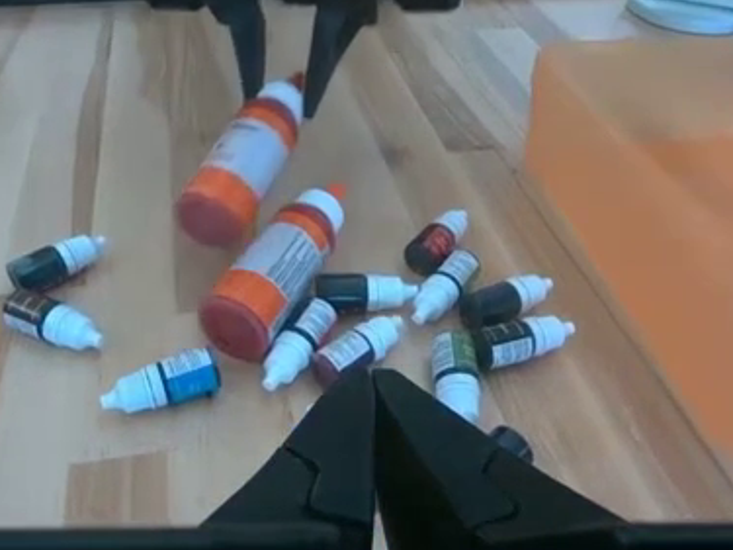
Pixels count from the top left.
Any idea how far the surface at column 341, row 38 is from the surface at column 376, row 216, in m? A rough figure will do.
I'd say 0.10 metres.
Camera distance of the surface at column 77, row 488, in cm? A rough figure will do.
Its depth is about 23 centimetres.
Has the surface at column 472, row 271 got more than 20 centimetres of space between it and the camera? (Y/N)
Y
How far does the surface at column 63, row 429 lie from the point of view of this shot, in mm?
Close to 247 millimetres.
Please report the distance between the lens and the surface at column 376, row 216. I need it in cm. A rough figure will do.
It's about 37 centimetres away.
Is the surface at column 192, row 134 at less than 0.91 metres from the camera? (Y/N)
Y
